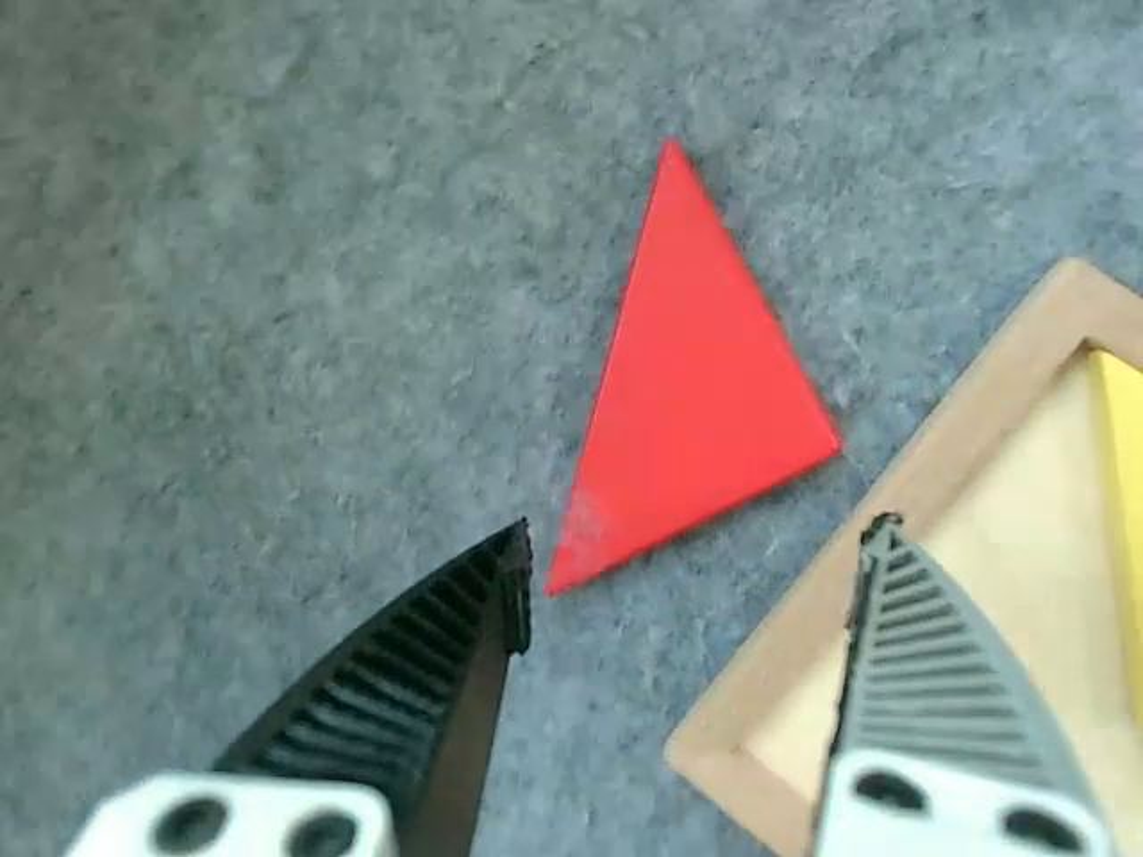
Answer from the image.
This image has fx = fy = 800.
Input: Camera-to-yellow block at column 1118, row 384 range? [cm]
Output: about 13.7 centimeters
